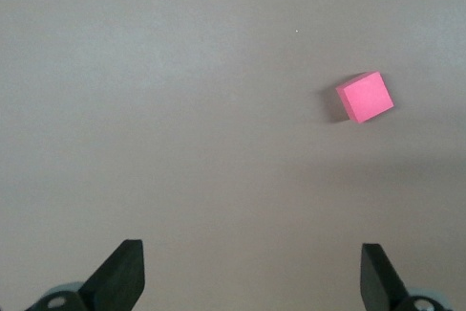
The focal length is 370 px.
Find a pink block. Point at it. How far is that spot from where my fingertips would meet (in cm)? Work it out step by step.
Where the fingertips would meet: pixel (252, 264), depth ~ 16.4 cm
Pink block: pixel (365, 98), depth ~ 55.6 cm
Forward = object depth - fingertip depth = 55.6 - 16.4 = 39.2 cm
Right of the fingertips ~ 14.4 cm
Down from the fingertips ~ -10.1 cm
Straight-line distance = sqrt(forward**2 + right**2 + down**2) = sqrt(39.2**2 + 14.4**2 + (-10.1)**2) = 43.0 cm
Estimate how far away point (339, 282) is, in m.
0.655
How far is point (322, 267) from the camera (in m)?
0.651
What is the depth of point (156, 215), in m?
0.636
